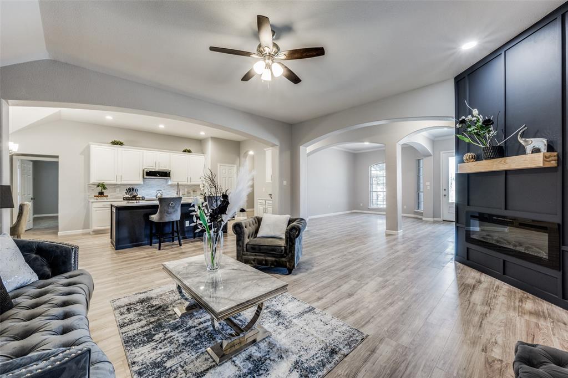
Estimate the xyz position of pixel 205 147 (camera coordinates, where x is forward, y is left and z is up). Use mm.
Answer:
(8641, 2941, 1569)

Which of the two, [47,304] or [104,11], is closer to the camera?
[47,304]

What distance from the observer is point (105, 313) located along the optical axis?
2.30 m

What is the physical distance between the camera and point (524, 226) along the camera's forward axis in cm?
275

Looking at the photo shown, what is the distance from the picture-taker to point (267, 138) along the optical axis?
583 centimetres

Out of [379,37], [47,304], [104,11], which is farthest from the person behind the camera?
[379,37]

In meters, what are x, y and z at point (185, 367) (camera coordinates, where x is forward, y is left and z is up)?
(1.62, 0.69, -1.25)

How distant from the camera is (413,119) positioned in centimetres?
425

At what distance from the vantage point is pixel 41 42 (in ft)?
9.02

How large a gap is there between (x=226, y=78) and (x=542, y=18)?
3880 millimetres

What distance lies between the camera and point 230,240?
17.4 feet

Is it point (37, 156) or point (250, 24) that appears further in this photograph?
point (37, 156)

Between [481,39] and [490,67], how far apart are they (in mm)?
522

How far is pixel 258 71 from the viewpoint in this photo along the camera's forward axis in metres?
2.68

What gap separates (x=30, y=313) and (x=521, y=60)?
5.14 metres

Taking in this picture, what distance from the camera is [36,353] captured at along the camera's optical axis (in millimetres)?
835

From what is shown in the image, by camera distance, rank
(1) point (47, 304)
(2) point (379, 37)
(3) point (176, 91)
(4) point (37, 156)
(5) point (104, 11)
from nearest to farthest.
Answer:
(1) point (47, 304) < (5) point (104, 11) < (2) point (379, 37) < (3) point (176, 91) < (4) point (37, 156)

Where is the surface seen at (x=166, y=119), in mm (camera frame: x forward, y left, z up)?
(6188, 3163, 1853)

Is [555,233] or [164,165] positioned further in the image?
[164,165]

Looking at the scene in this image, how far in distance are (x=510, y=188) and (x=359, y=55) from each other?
2.56 m

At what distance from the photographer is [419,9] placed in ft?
7.43

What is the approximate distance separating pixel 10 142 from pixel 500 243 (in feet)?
32.1

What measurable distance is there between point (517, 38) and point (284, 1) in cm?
285
